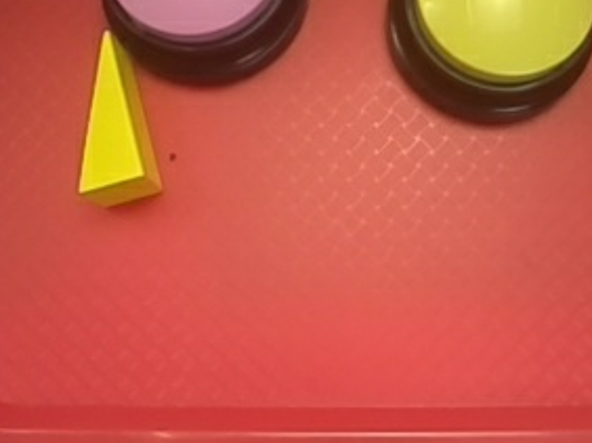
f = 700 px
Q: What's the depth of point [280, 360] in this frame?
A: 29.8 centimeters
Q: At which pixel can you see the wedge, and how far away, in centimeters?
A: [118, 124], 29.2 centimeters
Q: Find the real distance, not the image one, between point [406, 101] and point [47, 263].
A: 17.4 centimeters
